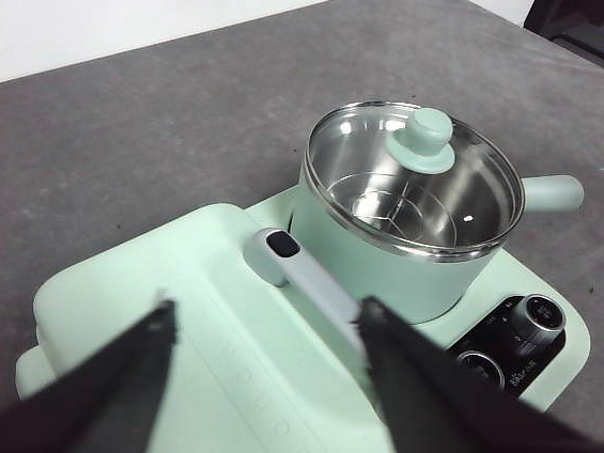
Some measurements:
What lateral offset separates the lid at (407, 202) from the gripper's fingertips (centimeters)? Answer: 11.5 centimeters right
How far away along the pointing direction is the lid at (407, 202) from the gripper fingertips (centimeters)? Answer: About 27.6 centimeters
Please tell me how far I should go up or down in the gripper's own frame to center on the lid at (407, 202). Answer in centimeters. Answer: 7.6 centimeters down
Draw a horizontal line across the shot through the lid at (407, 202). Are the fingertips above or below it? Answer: Below
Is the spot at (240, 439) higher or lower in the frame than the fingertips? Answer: Lower
